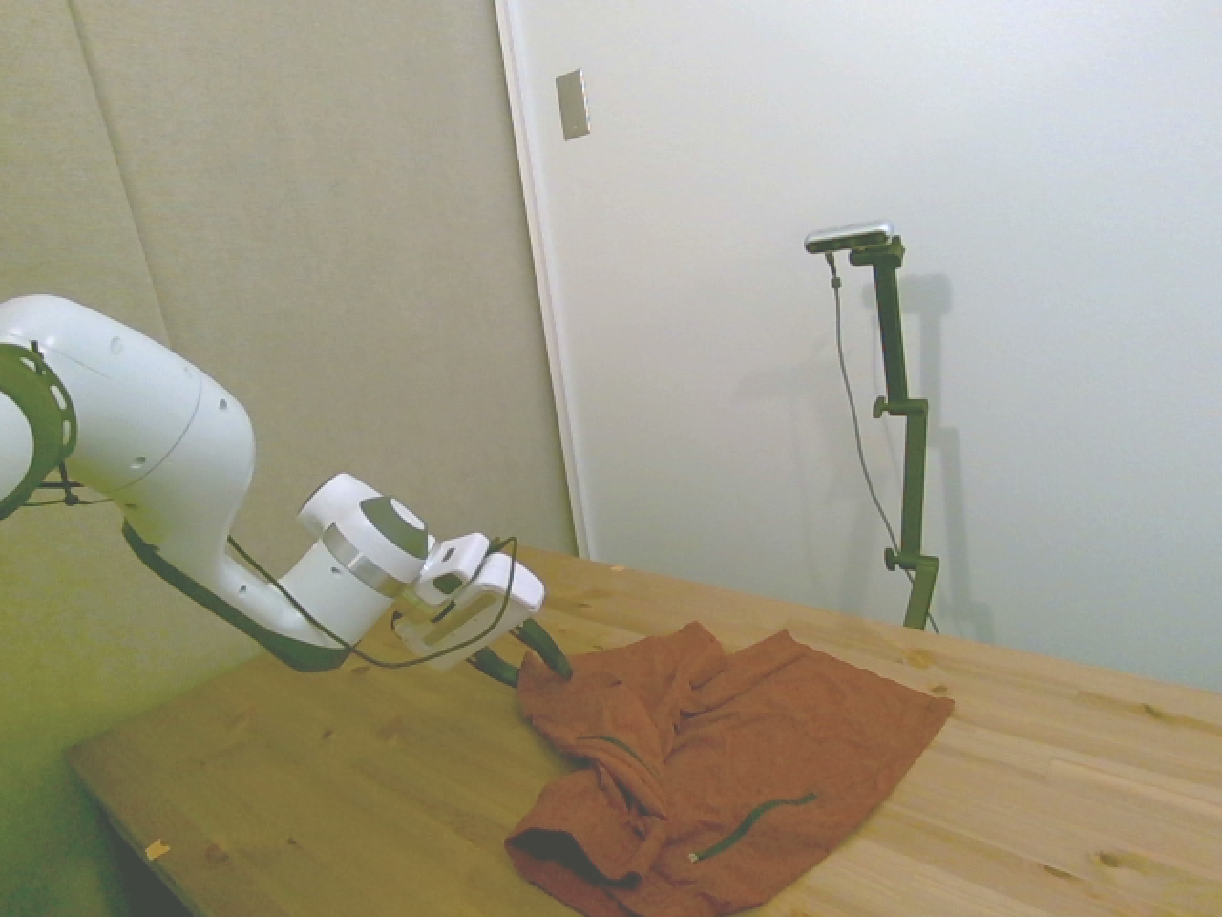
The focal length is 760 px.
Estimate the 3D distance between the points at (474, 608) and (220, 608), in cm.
27.5
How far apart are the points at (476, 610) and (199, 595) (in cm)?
29.8
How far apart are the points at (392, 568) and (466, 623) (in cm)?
16.8
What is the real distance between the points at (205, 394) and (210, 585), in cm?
17.0
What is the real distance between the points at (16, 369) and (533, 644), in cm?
57.3
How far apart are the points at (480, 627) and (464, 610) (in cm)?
2.7
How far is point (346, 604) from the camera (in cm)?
70.5
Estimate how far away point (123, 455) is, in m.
0.498
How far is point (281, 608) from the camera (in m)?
0.687
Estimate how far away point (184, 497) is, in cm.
54.2
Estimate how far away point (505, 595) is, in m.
0.810
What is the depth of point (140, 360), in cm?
50.0
